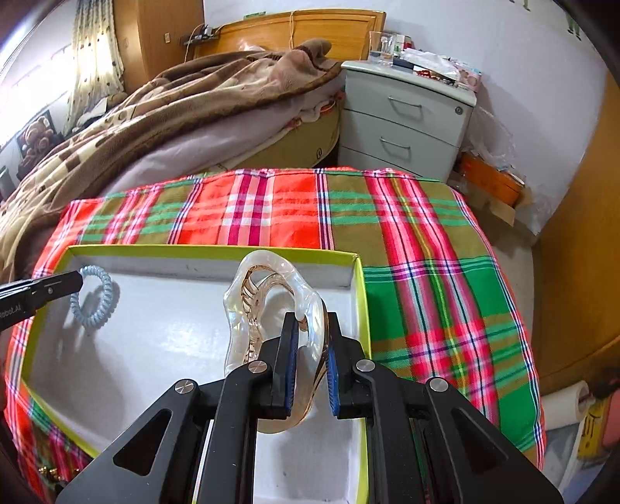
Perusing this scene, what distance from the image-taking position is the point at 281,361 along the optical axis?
79 millimetres

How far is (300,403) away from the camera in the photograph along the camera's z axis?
86mm

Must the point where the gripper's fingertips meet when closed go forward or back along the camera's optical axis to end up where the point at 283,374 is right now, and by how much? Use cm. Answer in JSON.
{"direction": "back", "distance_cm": 5.5}

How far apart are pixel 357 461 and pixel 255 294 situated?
107 millimetres

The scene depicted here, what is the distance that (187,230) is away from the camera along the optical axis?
191 mm

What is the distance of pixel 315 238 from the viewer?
0.19 m

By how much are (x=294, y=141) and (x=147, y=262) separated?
1.907 ft

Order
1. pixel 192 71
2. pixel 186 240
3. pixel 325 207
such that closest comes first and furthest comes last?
pixel 186 240 → pixel 325 207 → pixel 192 71

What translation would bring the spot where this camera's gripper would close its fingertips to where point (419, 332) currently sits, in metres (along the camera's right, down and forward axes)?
(0.073, 0.011, 0.013)

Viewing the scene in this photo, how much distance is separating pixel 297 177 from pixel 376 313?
152 mm

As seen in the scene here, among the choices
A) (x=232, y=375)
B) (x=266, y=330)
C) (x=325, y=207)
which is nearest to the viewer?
(x=232, y=375)

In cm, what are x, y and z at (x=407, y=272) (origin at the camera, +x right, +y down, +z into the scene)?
(7.6, 0.9, 17.0)

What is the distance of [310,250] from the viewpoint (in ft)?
0.46

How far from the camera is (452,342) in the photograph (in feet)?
0.44

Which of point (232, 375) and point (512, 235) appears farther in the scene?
point (512, 235)

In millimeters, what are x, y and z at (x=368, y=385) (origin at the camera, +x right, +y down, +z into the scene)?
(20, 41, 68)

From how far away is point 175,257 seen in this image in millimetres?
152

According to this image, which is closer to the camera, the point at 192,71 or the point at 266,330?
the point at 266,330

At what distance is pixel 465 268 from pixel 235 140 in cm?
48.6

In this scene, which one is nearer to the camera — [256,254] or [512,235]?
[256,254]

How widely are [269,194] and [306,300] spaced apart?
141mm

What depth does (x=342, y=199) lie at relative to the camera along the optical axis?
21.5 cm

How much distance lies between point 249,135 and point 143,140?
0.781 feet

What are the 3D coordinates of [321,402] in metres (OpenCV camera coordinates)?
(0.007, 0.080, 0.118)

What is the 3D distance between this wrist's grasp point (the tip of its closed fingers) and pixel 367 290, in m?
0.06

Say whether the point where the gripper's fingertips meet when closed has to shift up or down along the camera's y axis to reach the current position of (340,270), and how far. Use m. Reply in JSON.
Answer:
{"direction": "up", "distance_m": 0.030}

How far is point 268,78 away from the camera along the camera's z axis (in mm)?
592
